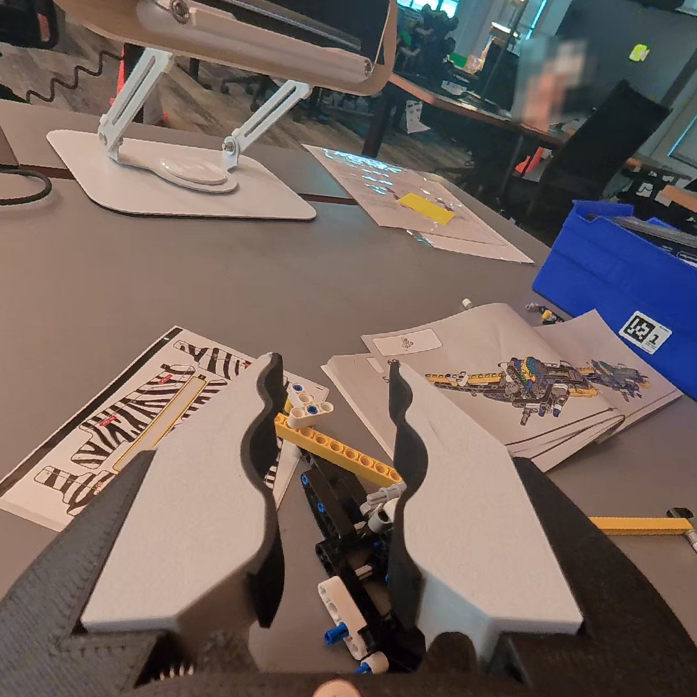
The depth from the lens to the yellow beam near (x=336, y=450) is 20.8 cm.
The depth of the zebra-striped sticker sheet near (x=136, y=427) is 21.1 cm.
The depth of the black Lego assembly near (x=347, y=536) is 18.2 cm.
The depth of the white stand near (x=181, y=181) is 44.5 cm.
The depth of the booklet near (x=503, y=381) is 33.1 cm.
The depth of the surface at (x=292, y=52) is 36.8 cm.
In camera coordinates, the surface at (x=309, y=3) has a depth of 38.2 cm.
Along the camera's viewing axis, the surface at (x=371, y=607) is 16.5 cm out.
